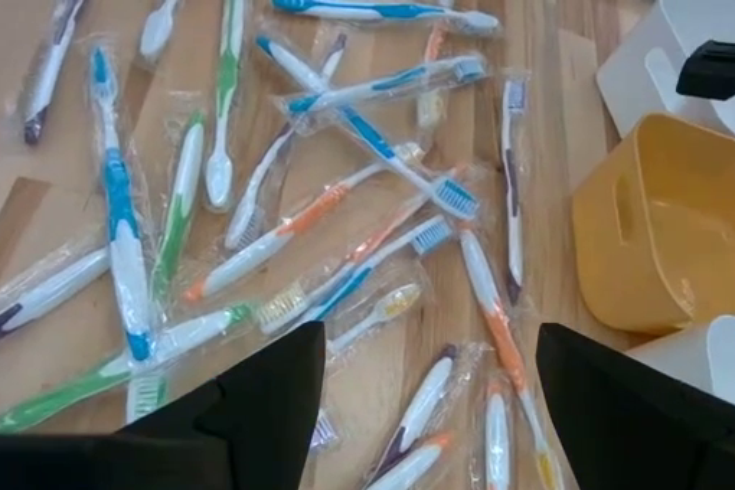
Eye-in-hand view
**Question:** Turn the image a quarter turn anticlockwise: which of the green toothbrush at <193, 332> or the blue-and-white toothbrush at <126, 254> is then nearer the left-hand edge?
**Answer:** the blue-and-white toothbrush

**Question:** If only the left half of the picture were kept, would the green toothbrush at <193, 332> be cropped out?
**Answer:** no

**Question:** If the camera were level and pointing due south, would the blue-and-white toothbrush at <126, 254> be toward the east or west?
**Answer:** east

